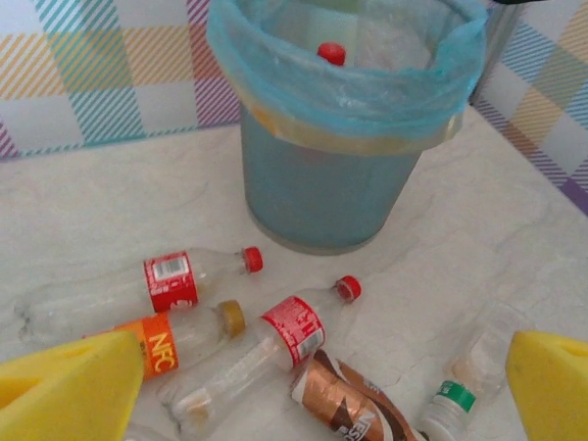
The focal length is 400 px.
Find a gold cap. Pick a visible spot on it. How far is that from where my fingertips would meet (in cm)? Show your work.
Where the fingertips would meet: at (324, 353), depth ≈ 9.3 cm
Gold cap: at (230, 307), depth ≈ 42.4 cm
Forward = object depth - fingertip depth = 42.4 - 9.3 = 33.1 cm
Right of the fingertips ≈ -9.7 cm
Down from the fingertips ≈ 7.7 cm
Distance = √(forward² + right² + down²) = √(33.1² + (-9.7)² + 7.7²) = 35.3 cm
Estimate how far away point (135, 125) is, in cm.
63.5
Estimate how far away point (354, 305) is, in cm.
49.5
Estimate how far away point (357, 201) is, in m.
0.45
